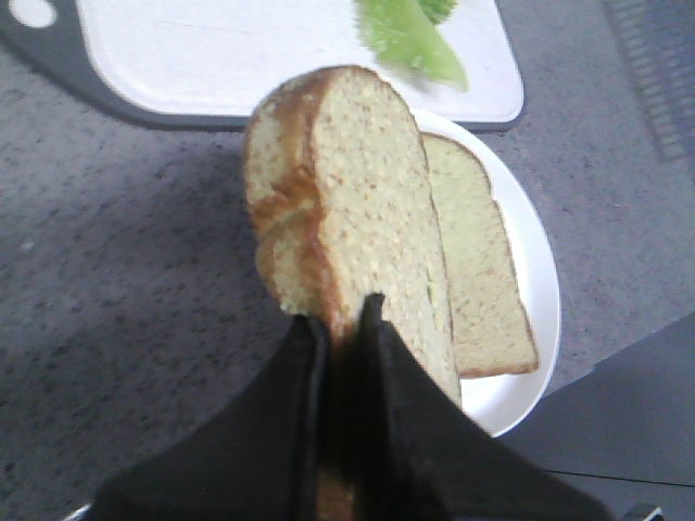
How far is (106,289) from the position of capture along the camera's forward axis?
0.692 ft

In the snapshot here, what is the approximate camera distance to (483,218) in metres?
0.317

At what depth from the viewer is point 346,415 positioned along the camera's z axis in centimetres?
10.8

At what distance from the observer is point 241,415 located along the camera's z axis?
3.07 inches

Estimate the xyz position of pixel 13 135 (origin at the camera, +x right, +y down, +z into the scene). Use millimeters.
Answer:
(-129, -39, 207)

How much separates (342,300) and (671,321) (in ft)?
1.433

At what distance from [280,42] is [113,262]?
0.149 metres

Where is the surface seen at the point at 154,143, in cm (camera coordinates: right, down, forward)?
(-8.7, -4.1, 23.9)

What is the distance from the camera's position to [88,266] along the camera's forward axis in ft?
0.686

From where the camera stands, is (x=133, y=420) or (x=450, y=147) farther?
(x=450, y=147)

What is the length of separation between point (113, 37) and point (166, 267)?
0.342ft

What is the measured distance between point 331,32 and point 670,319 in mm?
364

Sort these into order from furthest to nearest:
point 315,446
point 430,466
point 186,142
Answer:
point 186,142
point 315,446
point 430,466

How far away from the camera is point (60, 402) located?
7.54 inches

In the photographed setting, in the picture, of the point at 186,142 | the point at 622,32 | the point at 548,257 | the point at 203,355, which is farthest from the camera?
the point at 622,32

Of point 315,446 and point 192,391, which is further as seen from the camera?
point 192,391

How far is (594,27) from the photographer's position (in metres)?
0.525

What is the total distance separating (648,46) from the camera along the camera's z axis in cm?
58.6

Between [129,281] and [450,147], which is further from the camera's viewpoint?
[450,147]

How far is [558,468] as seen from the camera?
1.119m

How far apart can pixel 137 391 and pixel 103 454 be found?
0.078 ft

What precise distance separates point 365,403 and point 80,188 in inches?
6.58

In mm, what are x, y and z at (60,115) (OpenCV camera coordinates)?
(-118, -49, 219)
